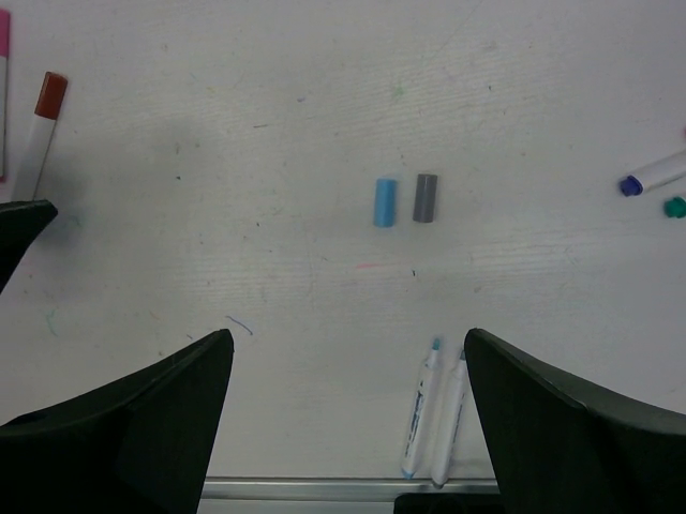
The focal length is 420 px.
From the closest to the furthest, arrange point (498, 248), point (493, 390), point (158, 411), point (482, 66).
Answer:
point (158, 411) → point (493, 390) → point (482, 66) → point (498, 248)

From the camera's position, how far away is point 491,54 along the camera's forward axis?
247 mm

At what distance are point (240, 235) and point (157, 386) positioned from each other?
21.8cm

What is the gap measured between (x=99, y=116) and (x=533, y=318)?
33.2 cm

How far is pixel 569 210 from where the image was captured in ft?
0.855

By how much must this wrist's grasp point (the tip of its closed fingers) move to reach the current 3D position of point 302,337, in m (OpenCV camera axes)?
(-0.035, 0.037, 0.162)

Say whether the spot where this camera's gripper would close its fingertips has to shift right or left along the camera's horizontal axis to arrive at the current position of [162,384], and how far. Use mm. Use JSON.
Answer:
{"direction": "left", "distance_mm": 40}

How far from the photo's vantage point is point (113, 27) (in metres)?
0.279

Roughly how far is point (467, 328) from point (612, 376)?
102mm

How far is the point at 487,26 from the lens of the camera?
24.4 cm

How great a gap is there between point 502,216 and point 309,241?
0.421 ft

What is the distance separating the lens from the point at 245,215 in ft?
0.969

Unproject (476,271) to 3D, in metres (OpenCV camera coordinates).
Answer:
(0.083, 0.005, 0.279)

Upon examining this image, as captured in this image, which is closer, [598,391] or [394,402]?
[598,391]

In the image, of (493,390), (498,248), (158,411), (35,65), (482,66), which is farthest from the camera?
(35,65)

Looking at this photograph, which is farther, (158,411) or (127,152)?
(127,152)

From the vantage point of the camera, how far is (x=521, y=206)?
0.868 ft

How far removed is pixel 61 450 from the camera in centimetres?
6.0

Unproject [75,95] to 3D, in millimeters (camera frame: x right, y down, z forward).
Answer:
(-195, -119, 294)

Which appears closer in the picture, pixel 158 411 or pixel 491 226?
pixel 158 411

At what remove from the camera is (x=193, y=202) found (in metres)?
0.299

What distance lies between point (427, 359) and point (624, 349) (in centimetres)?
12.9

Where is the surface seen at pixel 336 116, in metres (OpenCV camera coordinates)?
(-0.010, -0.095, 0.270)

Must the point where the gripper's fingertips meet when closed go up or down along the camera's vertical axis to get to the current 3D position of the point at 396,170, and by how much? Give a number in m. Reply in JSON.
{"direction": "up", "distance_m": 0.078}

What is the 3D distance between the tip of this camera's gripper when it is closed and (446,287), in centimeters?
15.0

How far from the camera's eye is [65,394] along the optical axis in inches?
14.19

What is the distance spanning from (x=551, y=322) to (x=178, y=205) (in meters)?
0.271
